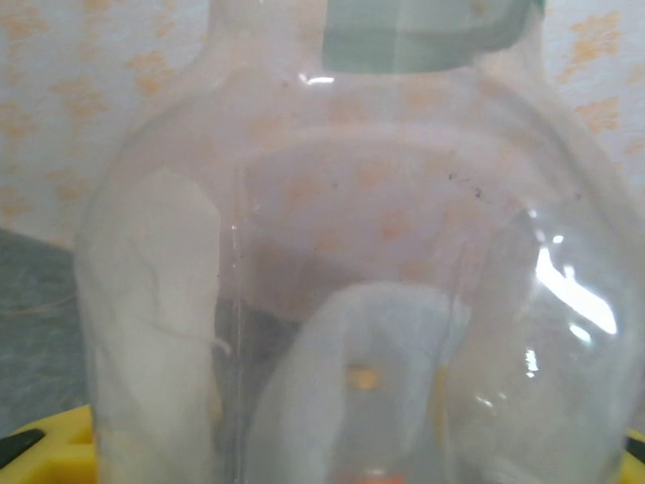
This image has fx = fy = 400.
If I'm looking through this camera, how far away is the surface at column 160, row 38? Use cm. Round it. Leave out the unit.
43
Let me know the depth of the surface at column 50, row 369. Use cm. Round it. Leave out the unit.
44
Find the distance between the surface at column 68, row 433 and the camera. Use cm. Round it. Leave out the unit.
6
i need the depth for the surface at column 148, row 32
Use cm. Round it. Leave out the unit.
43
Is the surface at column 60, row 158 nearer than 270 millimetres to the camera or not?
No
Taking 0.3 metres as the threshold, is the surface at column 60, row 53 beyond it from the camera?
Yes
